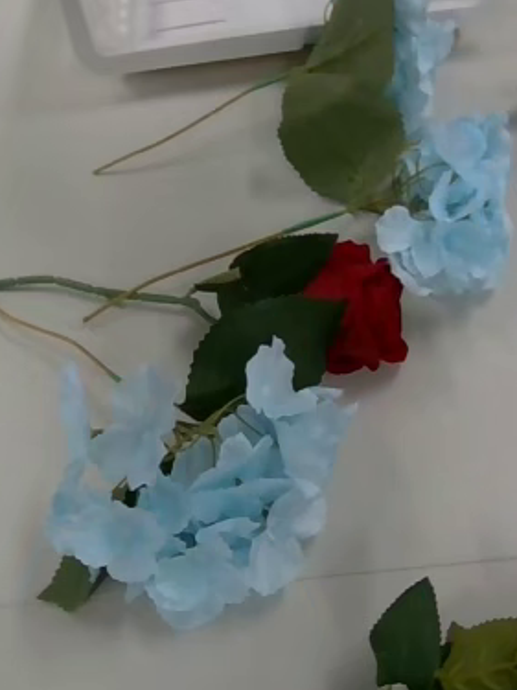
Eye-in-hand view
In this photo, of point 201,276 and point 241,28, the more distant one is point 241,28.
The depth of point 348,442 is 43.5 centimetres.
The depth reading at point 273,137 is 59.1 centimetres.
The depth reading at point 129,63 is 61.4 centimetres.
